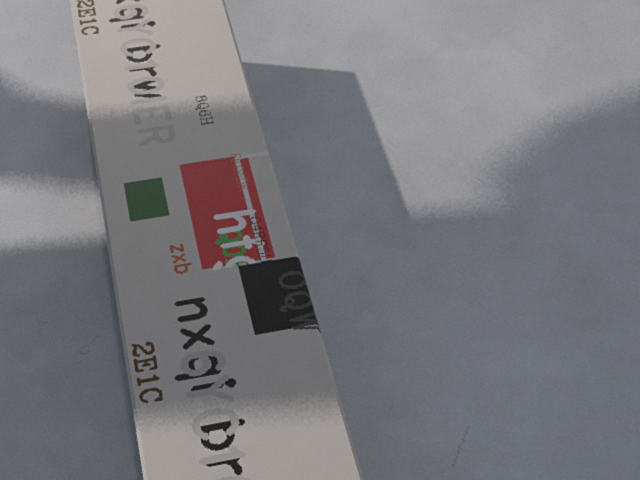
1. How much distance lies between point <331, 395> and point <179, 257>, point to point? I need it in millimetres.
Estimated: 55 mm.
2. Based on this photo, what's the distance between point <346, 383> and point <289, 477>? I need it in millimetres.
That's roughly 64 mm.
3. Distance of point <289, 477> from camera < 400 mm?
yep
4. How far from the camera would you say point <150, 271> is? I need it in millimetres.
Somewhere near 291 mm.
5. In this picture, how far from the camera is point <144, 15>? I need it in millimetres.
It's about 356 mm away.
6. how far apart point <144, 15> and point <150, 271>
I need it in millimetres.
Estimated: 100 mm.
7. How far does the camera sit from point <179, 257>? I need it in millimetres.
About 294 mm.
